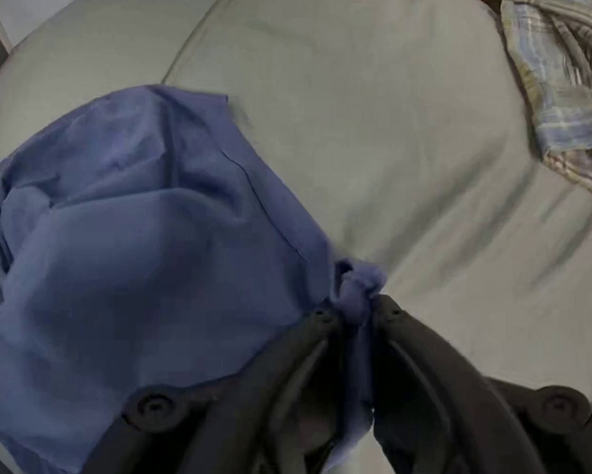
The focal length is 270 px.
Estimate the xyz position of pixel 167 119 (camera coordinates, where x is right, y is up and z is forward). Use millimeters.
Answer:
(-102, 82, 182)

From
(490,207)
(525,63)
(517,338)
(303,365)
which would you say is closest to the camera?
(303,365)

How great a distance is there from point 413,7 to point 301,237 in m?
0.319

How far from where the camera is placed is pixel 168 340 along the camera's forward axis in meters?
0.136

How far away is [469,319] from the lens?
122 millimetres

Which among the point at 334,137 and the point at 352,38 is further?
the point at 352,38

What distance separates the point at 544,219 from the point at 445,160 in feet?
0.282

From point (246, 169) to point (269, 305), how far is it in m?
0.081

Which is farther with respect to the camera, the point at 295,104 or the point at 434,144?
the point at 295,104

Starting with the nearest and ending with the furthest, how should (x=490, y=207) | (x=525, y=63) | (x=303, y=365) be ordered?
(x=303, y=365) → (x=490, y=207) → (x=525, y=63)

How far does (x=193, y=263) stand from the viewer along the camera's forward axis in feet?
0.485

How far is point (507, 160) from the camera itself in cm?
15.0

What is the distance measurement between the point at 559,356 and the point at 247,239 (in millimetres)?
200

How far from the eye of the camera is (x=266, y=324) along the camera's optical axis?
0.136 metres

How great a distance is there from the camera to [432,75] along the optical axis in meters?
0.183

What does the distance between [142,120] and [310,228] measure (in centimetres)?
15.3

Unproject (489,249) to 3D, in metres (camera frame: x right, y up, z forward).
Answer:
(0.112, -0.012, 0.132)

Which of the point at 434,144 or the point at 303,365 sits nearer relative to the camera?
the point at 303,365

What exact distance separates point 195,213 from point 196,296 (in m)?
0.046

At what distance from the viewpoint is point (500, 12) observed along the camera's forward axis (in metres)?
0.226

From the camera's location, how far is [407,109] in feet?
0.567

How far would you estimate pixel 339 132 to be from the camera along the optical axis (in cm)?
17.0

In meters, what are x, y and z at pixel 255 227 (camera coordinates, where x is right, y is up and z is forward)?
(-0.023, 0.005, 0.154)
